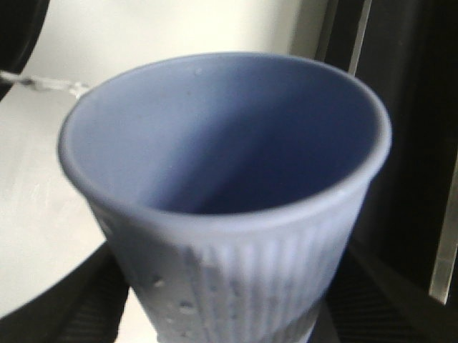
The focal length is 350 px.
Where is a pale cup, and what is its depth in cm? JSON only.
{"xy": [229, 194], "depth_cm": 15.2}
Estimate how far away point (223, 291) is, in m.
0.08
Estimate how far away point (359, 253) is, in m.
0.10
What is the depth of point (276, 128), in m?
0.13
